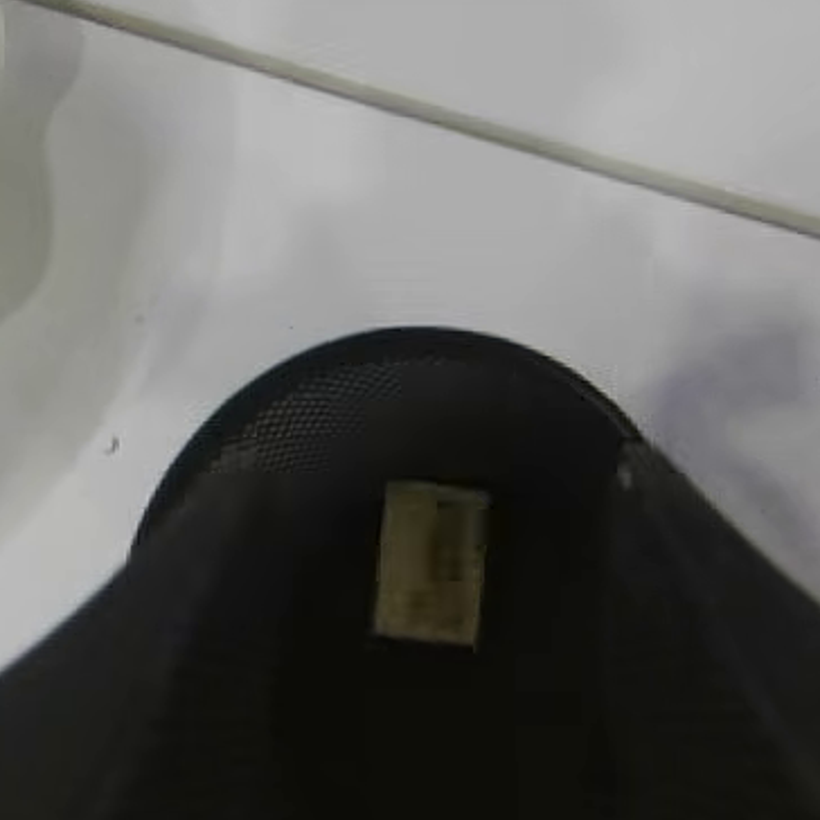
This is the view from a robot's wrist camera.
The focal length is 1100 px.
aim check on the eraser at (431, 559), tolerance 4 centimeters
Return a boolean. false
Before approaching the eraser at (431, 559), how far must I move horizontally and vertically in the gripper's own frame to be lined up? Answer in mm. 2 millimeters to the right, 85 millimeters down
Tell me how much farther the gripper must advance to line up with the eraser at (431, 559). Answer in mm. approx. 88 millimeters
